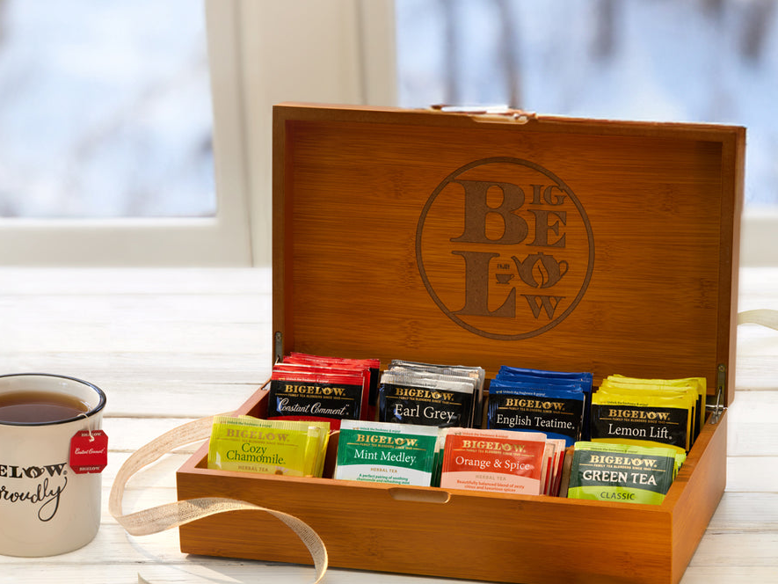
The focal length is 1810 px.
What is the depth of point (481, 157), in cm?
124.6
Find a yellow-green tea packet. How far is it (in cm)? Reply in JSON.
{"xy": [268, 446], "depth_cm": 112.6}
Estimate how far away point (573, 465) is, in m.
1.102
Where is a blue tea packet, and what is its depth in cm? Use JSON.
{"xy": [541, 402], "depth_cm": 118.8}
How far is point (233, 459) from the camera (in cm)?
112.6
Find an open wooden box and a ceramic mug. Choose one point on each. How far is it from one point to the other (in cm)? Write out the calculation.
Open wooden box: pixel (493, 302), depth ≈ 126.8 cm
Ceramic mug: pixel (24, 462), depth ≈ 107.4 cm
Gap across the image ≈ 31.3 cm
Depth gap = 126.8 - 107.4 = 19.4 cm
Distance = √(gap across the image² + depth gap²) = √(31.3² + 19.4²) = 36.8 cm
